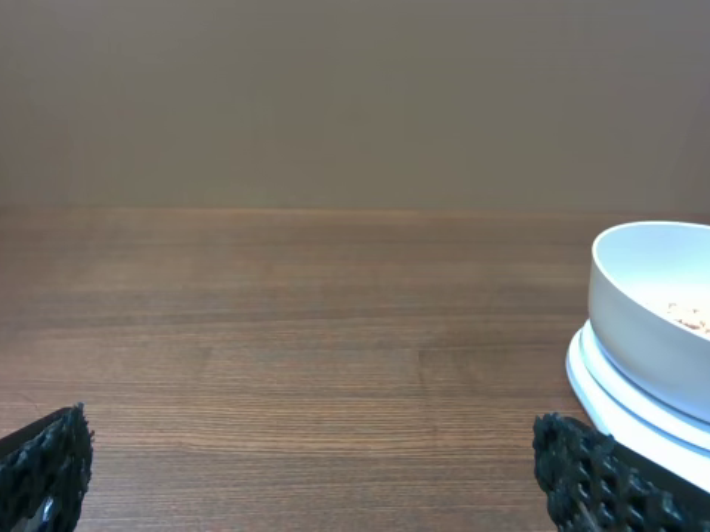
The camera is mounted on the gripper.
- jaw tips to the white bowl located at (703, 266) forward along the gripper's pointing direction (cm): 24.1
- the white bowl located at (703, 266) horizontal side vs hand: right
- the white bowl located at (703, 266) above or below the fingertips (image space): above
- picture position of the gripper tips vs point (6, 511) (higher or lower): higher
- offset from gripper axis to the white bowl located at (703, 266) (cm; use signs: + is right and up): (27.5, -8.0)
